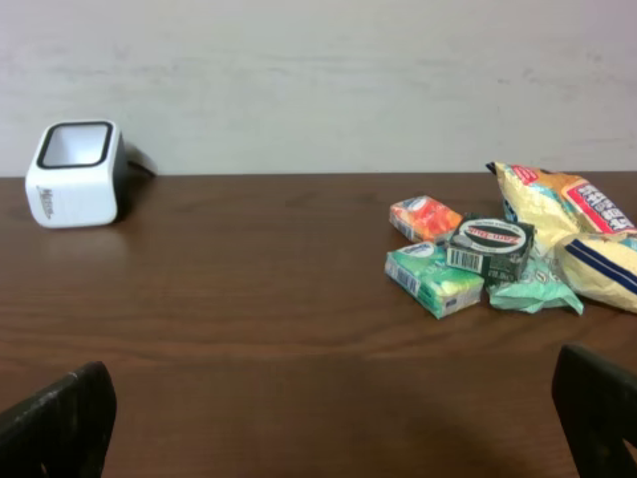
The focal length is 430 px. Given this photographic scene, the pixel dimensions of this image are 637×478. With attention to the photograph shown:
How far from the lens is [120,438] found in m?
0.265

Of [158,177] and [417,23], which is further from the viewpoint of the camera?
[158,177]

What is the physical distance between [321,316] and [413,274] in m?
0.087

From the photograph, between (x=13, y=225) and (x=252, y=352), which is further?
(x=13, y=225)

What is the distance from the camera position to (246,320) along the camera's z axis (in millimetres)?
356

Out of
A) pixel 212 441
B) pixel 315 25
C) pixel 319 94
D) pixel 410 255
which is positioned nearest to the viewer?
pixel 212 441

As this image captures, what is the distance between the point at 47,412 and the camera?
2.91 inches

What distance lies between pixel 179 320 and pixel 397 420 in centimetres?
18.9

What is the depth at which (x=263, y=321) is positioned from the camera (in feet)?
1.165

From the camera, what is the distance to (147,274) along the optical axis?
40.9 cm

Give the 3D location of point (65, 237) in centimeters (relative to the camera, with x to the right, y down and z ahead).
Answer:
(-27.3, -0.2, 46.6)

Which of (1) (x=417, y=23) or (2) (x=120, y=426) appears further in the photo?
(1) (x=417, y=23)

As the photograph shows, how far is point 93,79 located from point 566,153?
0.643m

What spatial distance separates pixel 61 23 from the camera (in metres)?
0.489

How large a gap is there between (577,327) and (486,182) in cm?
28.9

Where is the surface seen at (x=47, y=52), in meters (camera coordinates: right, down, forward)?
(-0.319, -0.219, 0.505)

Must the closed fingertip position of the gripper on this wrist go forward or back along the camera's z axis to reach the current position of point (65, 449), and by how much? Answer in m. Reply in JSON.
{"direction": "back", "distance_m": 0.018}

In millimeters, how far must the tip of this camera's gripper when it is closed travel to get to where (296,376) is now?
223

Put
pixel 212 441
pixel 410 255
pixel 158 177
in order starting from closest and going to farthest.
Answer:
pixel 212 441, pixel 410 255, pixel 158 177

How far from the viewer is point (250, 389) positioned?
0.976 feet

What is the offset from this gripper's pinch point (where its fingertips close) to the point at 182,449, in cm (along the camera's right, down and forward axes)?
(-8.3, 9.3, 16.5)

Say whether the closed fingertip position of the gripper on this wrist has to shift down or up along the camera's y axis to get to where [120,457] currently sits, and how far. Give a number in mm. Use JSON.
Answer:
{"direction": "down", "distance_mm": 95}

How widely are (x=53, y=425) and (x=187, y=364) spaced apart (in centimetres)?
25.6

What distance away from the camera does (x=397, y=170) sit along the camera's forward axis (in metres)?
0.614

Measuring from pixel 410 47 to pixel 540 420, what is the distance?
1.411 feet

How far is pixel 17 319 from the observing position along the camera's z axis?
1.166ft

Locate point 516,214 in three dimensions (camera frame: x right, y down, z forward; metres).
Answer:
(0.208, -0.026, 0.446)
